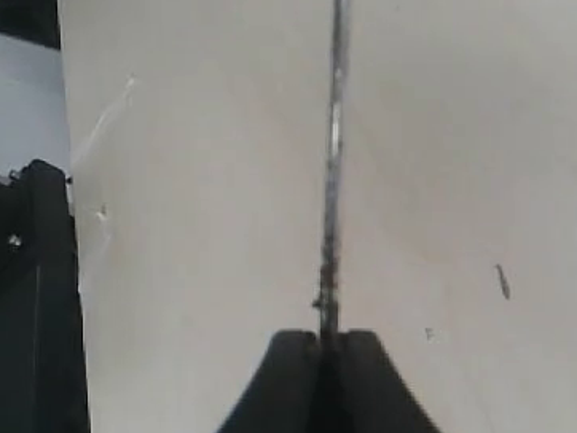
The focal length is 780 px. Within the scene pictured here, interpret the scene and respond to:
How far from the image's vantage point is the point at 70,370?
43.2 cm

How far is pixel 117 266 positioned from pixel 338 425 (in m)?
0.370

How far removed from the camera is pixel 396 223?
1.012ft

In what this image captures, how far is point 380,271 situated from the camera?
30.4 cm

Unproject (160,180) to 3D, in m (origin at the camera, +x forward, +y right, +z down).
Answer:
(0.465, -0.075, -0.021)

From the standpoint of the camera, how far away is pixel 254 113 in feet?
1.385

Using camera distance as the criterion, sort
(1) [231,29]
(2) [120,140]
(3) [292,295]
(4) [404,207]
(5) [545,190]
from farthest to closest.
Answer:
(2) [120,140] → (1) [231,29] → (3) [292,295] → (4) [404,207] → (5) [545,190]

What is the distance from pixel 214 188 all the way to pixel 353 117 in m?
0.096

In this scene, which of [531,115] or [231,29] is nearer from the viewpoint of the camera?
[531,115]

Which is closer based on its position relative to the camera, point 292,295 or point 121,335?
point 292,295

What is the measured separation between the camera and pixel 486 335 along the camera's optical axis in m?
0.256

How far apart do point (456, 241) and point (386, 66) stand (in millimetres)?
109

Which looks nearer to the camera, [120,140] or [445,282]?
[445,282]

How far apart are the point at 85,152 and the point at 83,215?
66 mm

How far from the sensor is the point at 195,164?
0.444 metres

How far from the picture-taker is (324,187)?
351mm

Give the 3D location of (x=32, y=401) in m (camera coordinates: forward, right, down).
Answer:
(0.411, -0.128, 0.093)

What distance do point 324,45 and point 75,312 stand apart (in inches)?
8.19

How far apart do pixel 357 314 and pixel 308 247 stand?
1.91 inches

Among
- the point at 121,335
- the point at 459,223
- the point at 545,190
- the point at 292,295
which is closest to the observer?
the point at 545,190

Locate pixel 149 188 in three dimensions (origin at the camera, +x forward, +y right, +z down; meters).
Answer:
(0.472, -0.083, -0.017)

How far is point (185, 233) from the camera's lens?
41.9 cm

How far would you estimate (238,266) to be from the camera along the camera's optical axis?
0.372 m
